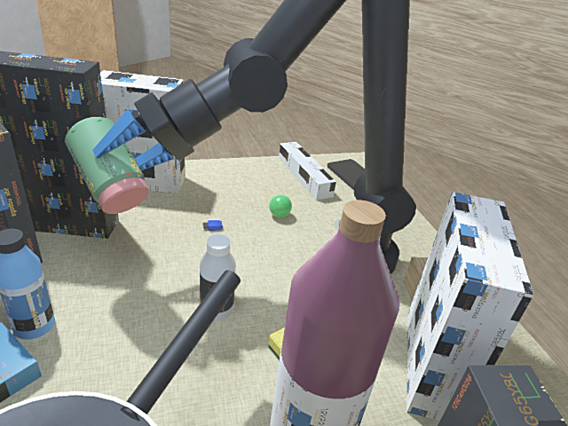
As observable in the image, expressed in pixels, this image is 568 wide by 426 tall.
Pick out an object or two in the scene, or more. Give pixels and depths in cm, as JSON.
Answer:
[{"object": "box", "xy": [307, 170], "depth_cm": 93.4}, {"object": "ball", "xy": [280, 206], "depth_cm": 82.5}]

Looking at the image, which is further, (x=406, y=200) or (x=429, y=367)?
(x=406, y=200)

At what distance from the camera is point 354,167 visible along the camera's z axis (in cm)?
103.2

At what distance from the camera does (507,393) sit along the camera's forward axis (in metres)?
0.394

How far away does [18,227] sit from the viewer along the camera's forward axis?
63.8 cm

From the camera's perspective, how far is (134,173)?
558mm

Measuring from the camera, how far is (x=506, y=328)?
1.458 feet

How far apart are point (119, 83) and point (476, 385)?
69.0 cm

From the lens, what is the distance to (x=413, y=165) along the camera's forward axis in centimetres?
300.0

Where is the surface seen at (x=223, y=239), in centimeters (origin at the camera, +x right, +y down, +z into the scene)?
(-7.8, 3.4, 58.9)

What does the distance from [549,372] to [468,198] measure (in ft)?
0.911

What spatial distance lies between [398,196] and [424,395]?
10.52 inches

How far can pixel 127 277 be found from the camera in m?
0.685

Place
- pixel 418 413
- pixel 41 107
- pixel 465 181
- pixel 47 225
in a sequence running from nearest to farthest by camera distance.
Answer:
pixel 418 413 < pixel 41 107 < pixel 47 225 < pixel 465 181

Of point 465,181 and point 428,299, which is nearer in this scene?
point 428,299

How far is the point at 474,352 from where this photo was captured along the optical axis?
1.543 ft

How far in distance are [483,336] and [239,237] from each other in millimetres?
442

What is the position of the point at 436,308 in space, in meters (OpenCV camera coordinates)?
(0.169, 0.106, 0.510)
